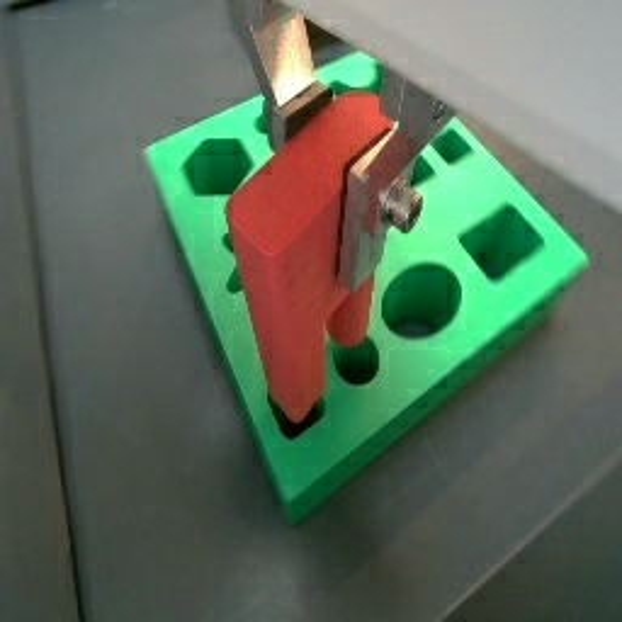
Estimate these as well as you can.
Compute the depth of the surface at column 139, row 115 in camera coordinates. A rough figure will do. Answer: 15 inches.
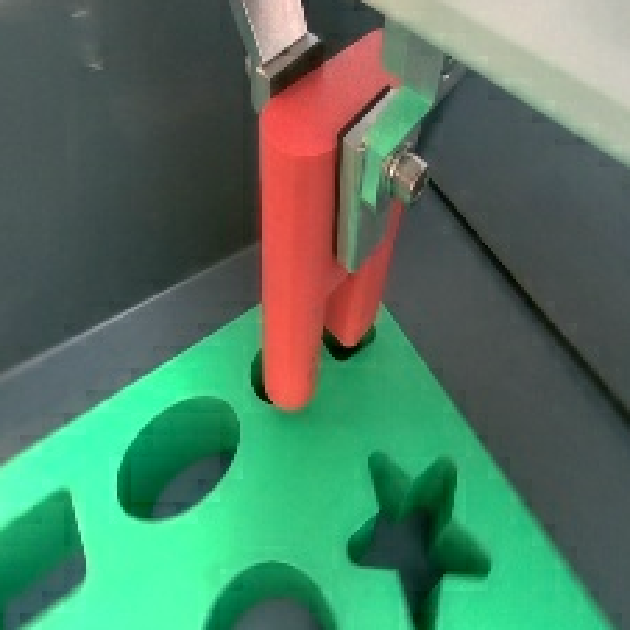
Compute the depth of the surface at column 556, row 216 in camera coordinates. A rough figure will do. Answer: 11 inches.
